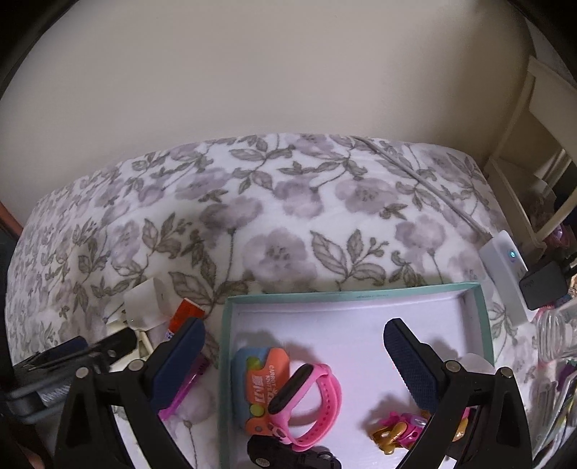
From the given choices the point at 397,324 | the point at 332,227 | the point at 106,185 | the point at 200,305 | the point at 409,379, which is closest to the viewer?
the point at 409,379

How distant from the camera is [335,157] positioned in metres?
0.278

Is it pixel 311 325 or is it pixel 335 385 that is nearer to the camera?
pixel 335 385

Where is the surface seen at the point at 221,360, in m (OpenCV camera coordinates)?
(-0.051, 0.077, 0.143)

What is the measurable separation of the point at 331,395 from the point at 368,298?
0.081 metres

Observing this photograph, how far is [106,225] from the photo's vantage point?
0.250 m

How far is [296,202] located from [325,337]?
0.145m

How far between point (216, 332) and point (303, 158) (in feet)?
0.768

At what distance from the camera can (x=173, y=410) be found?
140mm

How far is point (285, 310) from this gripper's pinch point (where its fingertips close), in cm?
5.5

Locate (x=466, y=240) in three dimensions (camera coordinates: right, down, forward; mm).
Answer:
(212, -17, 209)

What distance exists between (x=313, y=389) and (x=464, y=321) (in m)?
0.161

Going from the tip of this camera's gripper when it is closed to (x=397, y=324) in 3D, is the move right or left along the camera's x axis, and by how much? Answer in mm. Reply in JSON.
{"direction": "right", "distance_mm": 49}

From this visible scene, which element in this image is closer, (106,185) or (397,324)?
(397,324)

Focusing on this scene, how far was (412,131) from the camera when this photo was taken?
0.300 m

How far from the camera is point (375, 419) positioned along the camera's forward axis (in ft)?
0.441

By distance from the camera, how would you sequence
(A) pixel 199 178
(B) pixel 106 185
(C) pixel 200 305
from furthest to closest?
(B) pixel 106 185, (A) pixel 199 178, (C) pixel 200 305

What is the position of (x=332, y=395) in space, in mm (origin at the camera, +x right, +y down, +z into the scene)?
(29, 103, 136)

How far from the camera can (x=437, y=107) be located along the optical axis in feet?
0.822

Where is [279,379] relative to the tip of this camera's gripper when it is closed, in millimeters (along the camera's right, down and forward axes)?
(-10, 52, 10)

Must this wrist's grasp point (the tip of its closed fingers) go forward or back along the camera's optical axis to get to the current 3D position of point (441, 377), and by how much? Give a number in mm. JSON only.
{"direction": "back", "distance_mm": 73}

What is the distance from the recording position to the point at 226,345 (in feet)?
0.498

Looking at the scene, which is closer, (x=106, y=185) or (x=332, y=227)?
(x=332, y=227)

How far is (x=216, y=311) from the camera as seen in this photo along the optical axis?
189mm

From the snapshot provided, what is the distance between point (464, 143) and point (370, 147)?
0.747 ft

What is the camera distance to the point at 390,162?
0.892 ft

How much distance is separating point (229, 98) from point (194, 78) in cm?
6.9
